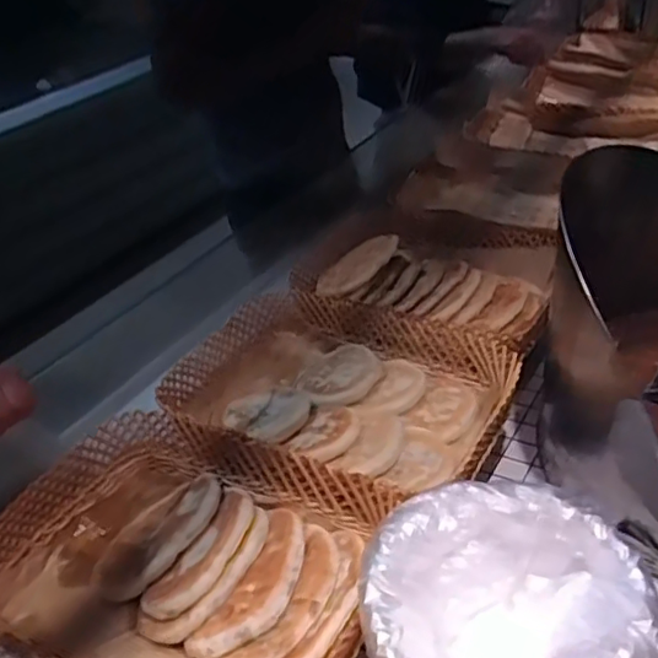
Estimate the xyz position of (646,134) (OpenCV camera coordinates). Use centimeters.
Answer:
(67.3, -40.8, 152.5)

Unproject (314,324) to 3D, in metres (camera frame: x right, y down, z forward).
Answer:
(-0.021, -0.005, 1.065)

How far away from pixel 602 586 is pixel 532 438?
1.316ft

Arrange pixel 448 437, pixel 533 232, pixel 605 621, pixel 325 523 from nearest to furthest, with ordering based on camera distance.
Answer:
pixel 605 621 < pixel 325 523 < pixel 448 437 < pixel 533 232

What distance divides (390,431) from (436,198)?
2.500 feet

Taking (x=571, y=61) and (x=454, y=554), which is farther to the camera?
(x=571, y=61)

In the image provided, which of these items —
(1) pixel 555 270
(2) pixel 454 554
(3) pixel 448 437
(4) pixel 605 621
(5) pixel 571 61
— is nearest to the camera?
(4) pixel 605 621

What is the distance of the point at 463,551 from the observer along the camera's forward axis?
0.59 metres

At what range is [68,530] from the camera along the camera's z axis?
2.568 ft

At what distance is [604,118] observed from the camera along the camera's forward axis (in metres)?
1.58

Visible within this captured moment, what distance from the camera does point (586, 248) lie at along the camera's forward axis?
1.07 meters

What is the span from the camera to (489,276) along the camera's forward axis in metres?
1.13

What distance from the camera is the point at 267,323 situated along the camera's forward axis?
3.502 ft

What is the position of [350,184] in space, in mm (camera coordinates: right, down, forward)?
(46, -301, 1523)

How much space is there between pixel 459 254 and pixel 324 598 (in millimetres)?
696

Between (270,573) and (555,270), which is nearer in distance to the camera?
(270,573)

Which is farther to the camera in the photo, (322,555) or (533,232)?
(533,232)

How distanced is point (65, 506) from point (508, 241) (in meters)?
0.78

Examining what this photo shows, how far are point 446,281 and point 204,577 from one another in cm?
63.6

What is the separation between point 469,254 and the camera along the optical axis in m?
1.18

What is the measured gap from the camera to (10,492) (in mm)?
785

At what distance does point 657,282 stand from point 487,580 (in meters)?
0.70

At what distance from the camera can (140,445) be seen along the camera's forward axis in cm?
84.9
